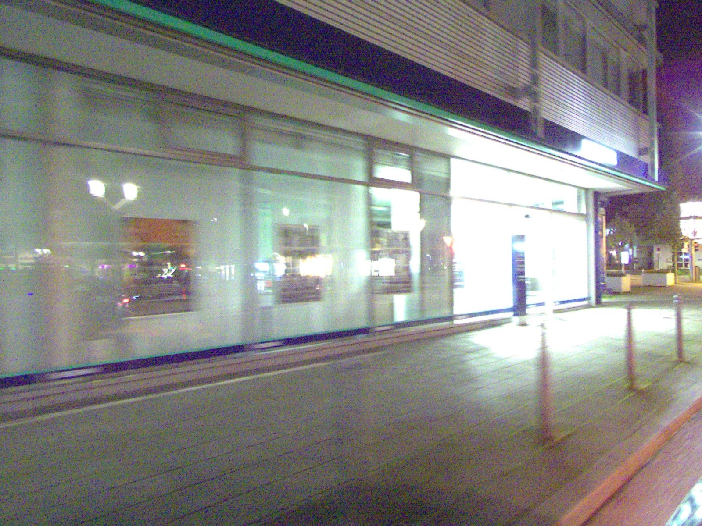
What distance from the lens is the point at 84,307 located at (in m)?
5.22

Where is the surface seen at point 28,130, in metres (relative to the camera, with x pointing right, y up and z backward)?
(-3.22, 1.28, -4.49)

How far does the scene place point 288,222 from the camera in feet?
22.3

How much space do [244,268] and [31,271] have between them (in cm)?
238

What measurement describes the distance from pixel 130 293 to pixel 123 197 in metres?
1.16

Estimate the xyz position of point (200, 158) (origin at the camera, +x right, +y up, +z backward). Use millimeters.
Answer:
(-1839, 1237, -5419)

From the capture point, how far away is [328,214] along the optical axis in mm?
7462

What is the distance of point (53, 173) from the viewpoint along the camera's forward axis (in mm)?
4631

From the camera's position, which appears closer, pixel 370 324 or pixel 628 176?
pixel 370 324

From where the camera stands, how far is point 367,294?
302 inches

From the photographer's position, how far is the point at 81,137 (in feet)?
17.1

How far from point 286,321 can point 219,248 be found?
1.55 meters

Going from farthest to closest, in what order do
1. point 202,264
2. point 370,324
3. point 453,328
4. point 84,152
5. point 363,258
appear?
point 453,328, point 363,258, point 370,324, point 202,264, point 84,152

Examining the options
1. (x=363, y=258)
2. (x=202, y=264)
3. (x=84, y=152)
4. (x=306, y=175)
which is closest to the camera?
(x=84, y=152)

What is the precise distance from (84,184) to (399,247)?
513cm

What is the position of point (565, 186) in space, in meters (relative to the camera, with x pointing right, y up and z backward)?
(6.48, 2.22, -12.86)

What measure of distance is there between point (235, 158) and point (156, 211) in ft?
4.01

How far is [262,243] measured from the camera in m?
6.67

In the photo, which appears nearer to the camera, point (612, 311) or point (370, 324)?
point (370, 324)

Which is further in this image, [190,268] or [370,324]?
[370,324]

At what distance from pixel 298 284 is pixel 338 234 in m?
1.23

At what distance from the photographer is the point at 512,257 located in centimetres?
947

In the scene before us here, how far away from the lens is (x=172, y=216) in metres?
5.71
